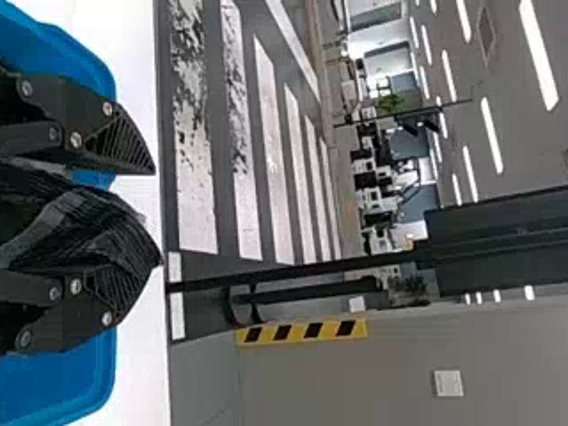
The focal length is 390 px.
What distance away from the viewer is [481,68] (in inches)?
241.02

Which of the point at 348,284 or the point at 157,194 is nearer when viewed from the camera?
the point at 157,194

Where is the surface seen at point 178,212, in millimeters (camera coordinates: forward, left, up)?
(1997, 550, 5)

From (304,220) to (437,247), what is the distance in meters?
3.13

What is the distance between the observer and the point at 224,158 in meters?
2.66

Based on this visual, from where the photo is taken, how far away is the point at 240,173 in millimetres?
2877

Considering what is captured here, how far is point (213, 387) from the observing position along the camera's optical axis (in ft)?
6.68

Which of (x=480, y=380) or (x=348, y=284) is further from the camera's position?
(x=348, y=284)

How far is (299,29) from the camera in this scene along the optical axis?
243.68 inches

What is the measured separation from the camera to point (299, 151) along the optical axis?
4803mm

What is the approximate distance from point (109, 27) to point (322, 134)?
635.3cm

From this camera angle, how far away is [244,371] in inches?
91.49

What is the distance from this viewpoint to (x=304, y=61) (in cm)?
621.0

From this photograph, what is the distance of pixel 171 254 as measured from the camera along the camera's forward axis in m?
1.88

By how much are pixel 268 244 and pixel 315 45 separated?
16.826 ft

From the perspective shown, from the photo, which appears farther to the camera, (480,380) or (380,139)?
(380,139)

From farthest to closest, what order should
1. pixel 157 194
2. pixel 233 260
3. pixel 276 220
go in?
pixel 276 220 → pixel 233 260 → pixel 157 194

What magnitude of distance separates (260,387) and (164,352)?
6.404 feet

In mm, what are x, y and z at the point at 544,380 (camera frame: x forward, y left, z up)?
(1859, -1247, -806)

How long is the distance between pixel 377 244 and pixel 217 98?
22.881 feet

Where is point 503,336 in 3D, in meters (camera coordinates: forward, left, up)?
(1.939, -1.098, -0.619)

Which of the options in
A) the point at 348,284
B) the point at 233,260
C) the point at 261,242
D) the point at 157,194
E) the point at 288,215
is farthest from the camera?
the point at 288,215

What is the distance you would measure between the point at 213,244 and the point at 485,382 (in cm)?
161.9
